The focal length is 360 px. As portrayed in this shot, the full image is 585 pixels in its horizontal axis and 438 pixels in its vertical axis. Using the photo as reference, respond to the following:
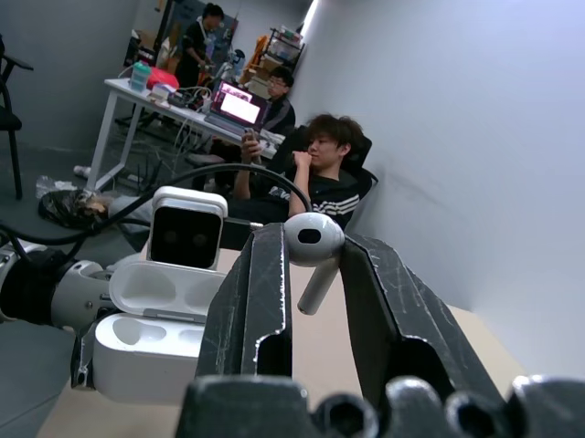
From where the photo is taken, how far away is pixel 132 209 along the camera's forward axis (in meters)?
0.273

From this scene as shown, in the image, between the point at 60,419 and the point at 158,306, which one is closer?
the point at 158,306

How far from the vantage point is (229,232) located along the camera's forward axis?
0.236m

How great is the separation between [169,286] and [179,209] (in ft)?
0.152

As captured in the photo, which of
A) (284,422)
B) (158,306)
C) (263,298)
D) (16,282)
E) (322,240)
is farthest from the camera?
(16,282)

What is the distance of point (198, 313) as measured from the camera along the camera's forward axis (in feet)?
0.645

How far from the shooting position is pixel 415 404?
47 mm

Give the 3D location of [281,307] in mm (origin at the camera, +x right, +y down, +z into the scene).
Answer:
(-1, 15, 63)

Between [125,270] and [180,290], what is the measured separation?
30mm

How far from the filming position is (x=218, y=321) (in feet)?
0.207

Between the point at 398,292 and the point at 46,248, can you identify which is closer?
the point at 398,292

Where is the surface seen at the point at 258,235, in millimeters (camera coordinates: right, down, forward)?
(-7, 4, 88)

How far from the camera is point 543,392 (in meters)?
0.046

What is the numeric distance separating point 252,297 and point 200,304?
144 millimetres

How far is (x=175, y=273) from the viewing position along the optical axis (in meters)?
0.196

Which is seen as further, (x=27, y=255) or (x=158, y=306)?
(x=27, y=255)

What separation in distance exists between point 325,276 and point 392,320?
4.9 centimetres

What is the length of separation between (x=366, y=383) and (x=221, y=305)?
1.29 inches

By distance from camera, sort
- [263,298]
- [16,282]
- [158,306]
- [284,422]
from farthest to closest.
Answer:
[16,282], [158,306], [263,298], [284,422]

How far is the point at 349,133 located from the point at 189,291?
4.616 feet

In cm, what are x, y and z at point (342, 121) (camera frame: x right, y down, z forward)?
(22.7, -40.3, 150.6)

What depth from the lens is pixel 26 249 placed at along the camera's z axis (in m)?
0.290

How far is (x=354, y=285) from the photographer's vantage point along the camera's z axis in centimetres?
8.4
